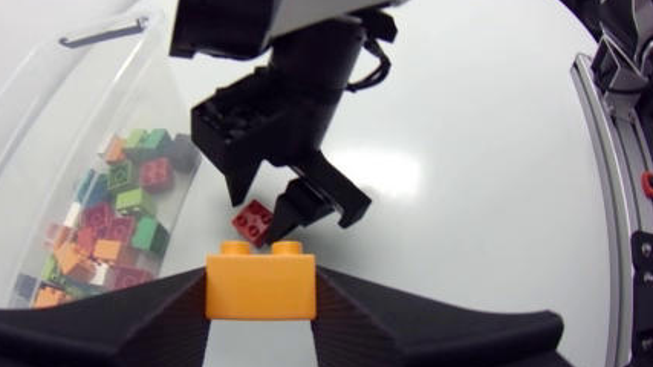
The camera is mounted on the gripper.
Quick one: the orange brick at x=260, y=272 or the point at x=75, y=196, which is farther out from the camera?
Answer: The point at x=75, y=196.
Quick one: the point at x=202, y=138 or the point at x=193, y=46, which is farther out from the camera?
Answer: The point at x=202, y=138.
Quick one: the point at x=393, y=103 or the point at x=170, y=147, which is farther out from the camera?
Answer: The point at x=393, y=103.
